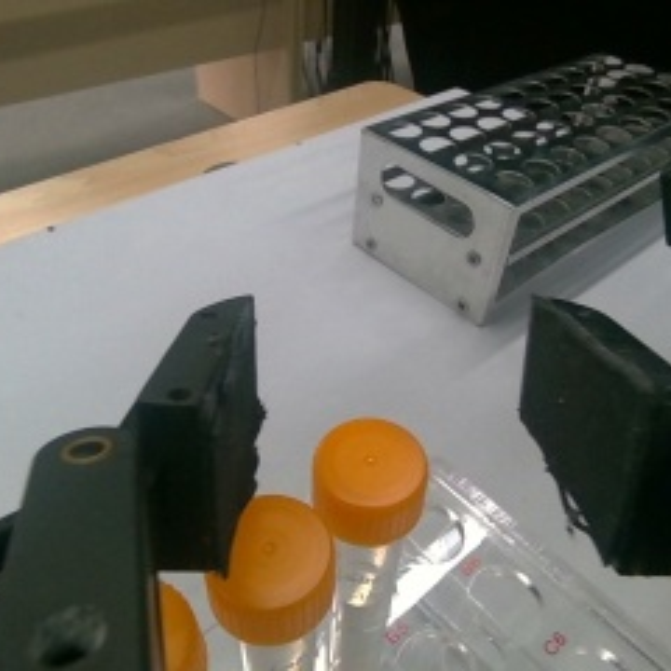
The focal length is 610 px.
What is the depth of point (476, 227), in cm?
29.3
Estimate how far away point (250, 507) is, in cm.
9.6
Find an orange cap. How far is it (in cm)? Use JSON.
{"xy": [367, 457], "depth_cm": 10.8}
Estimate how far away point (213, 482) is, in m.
0.074
